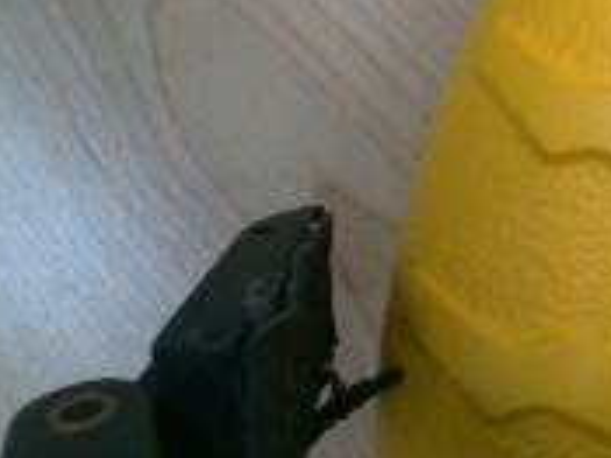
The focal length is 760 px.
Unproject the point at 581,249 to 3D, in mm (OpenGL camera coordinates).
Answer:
(28, -2, -73)

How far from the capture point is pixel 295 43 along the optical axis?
125mm

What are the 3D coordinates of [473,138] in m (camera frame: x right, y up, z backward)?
(0.018, 0.010, -0.081)

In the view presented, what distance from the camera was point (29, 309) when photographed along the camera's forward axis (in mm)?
138

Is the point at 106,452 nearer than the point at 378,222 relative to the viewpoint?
Yes

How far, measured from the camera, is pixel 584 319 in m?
0.073

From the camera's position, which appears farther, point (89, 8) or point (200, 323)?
point (89, 8)

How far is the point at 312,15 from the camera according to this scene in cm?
12.4

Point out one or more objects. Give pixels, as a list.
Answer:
- ring (595, 197)

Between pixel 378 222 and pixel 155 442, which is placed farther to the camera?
pixel 378 222

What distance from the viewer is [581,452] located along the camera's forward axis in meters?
0.074

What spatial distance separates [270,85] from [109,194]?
3.2 centimetres

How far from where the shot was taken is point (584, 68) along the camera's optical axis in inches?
2.89

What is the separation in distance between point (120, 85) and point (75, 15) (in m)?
0.014

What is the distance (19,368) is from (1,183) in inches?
1.21

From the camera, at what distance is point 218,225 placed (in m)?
0.129

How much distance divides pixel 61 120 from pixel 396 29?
5.8cm

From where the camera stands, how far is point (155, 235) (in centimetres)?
13.2
